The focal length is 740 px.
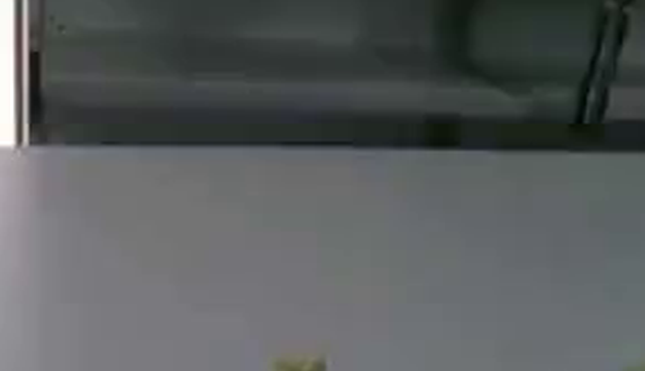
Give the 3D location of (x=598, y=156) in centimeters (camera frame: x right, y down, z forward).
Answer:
(28.9, -3.0, 81.8)

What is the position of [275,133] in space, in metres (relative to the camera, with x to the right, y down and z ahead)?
(-0.107, -0.112, 1.632)

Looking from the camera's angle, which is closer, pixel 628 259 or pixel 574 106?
pixel 628 259

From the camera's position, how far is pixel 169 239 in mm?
459

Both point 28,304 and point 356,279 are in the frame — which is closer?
point 28,304

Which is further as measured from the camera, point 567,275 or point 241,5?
point 241,5

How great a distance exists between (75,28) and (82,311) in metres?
1.185

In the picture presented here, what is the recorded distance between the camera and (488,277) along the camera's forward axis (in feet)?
1.555

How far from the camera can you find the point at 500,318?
42.5cm

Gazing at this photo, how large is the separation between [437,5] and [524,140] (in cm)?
41.2

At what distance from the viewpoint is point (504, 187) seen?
664mm

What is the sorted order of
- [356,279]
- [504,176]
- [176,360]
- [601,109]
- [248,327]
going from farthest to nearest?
[601,109]
[504,176]
[356,279]
[248,327]
[176,360]

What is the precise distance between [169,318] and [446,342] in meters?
0.143

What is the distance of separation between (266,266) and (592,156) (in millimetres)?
492

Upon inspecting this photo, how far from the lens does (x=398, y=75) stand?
1.465 m

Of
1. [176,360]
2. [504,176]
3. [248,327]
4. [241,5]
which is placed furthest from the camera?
[241,5]

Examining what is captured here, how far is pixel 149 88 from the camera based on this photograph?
1149mm

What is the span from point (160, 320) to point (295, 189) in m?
0.232

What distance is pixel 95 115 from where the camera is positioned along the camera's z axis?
1.471 meters

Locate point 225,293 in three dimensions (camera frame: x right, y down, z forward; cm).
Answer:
(-5.3, 5.9, 40.1)

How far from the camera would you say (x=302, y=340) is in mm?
367

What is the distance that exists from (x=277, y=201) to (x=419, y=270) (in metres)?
0.132

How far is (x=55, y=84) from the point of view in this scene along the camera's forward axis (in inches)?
43.25
